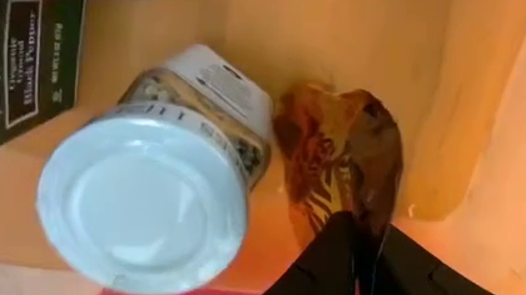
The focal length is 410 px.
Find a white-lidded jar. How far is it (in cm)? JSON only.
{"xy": [149, 198], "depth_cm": 9.0}
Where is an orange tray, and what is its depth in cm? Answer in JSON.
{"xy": [514, 130], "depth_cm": 21.2}
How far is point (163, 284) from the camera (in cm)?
9.8
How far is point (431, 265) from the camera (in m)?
0.073
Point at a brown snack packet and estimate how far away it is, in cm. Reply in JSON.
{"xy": [338, 174], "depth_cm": 10.2}
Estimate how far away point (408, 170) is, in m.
0.215
